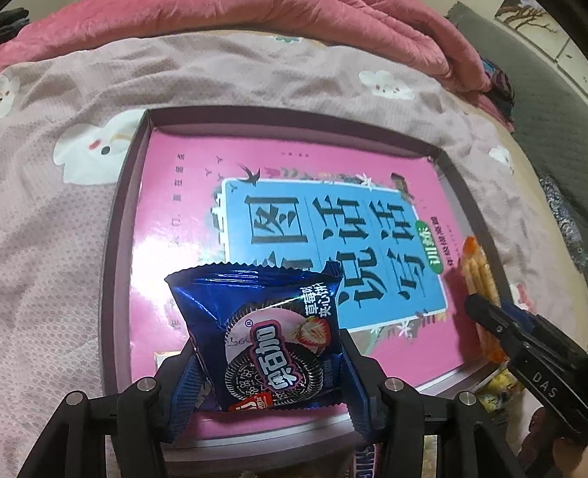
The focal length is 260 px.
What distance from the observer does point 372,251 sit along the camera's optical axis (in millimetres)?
184

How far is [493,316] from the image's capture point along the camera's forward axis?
0.455 feet

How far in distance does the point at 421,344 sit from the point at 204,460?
15.6 centimetres

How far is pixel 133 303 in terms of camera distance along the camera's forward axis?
0.119 meters

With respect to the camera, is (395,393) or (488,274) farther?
(488,274)

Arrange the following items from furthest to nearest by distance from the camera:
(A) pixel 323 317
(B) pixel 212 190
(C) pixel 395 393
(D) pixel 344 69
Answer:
(D) pixel 344 69
(B) pixel 212 190
(A) pixel 323 317
(C) pixel 395 393

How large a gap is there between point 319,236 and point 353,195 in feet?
0.180

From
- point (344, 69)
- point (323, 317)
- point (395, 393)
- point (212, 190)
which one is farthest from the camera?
point (344, 69)

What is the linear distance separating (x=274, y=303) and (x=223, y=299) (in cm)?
1.7

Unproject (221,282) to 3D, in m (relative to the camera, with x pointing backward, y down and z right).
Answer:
(-0.084, 0.014, -0.024)

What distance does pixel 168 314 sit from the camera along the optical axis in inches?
4.86

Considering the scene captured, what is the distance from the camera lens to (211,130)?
0.629ft

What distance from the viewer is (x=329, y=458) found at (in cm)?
8.7

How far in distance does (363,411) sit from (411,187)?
22.2 centimetres

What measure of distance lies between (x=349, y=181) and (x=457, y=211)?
13.4cm

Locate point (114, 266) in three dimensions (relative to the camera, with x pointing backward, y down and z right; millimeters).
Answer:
(-108, 12, -90)

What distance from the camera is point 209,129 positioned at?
0.624ft

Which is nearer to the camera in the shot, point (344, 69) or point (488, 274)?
point (488, 274)

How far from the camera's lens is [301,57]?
30.1 centimetres

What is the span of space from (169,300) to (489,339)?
22.7cm

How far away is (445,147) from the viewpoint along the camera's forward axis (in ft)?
0.952

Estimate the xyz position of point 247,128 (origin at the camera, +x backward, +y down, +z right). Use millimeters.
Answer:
(-201, -92, -37)
